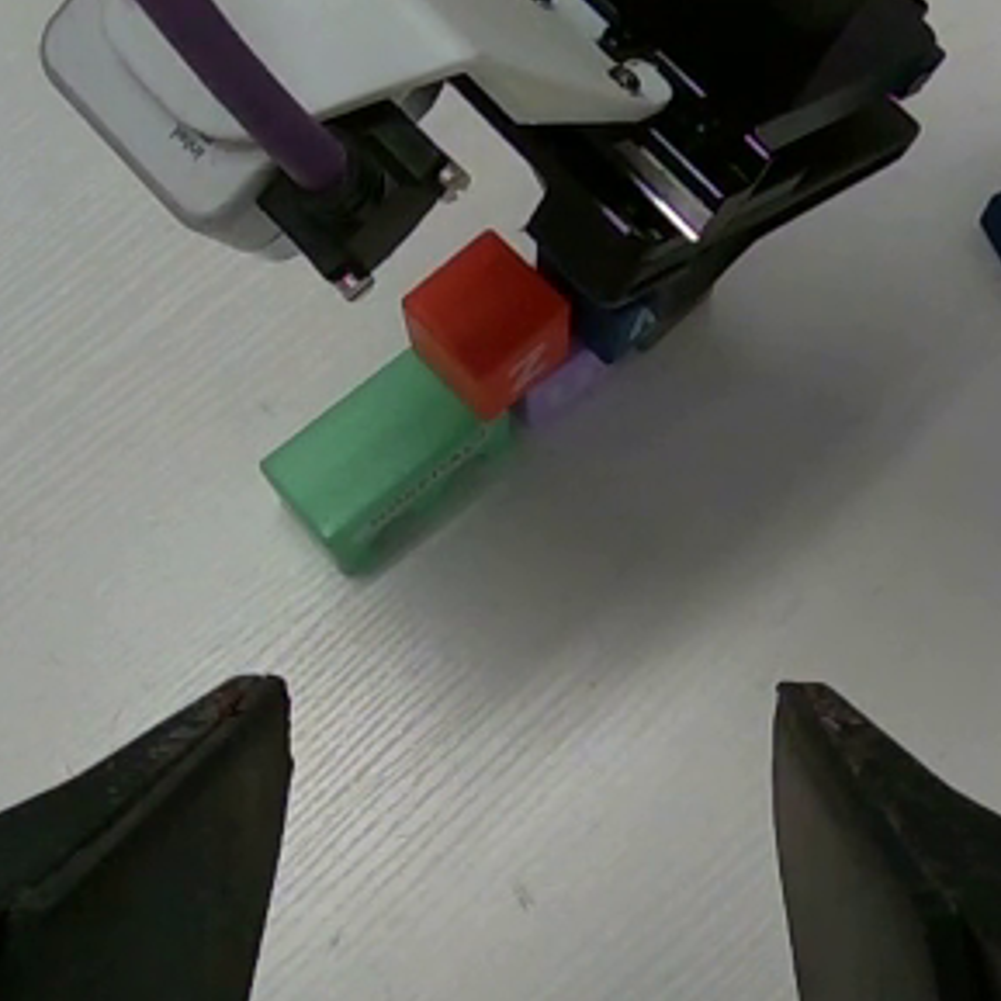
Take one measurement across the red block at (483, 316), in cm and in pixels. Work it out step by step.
Physical size ≈ 3.6 cm
Edges: (441, 269), (540, 380)
Size in the image = sqrt((540 - 441)^2 + (380 - 269)^2) = 149 px
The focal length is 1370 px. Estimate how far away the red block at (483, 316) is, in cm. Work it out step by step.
Distance = focal length * physical size / size in the image = 1370 * 3.6 / 149 = 33.1 cm
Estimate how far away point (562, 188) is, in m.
0.22
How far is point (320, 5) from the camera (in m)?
0.17
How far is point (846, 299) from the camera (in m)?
0.39
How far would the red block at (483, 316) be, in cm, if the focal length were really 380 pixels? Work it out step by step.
Distance = focal length * physical size / size in the image = 380 * 3.6 / 149 = 9.2 cm
